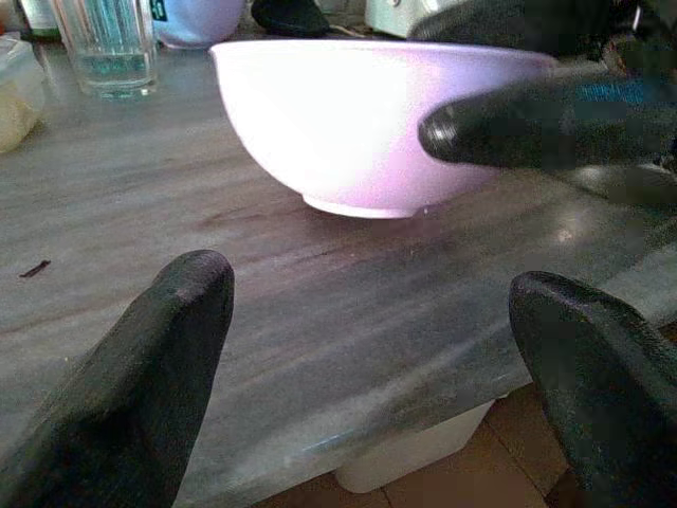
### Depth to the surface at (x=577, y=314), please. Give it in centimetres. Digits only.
7.6

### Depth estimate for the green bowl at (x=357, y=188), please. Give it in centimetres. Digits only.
Not in the image.

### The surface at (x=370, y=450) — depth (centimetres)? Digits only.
12.7

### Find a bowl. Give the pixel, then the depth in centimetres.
(x=349, y=116), 12.3 centimeters

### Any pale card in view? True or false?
False.

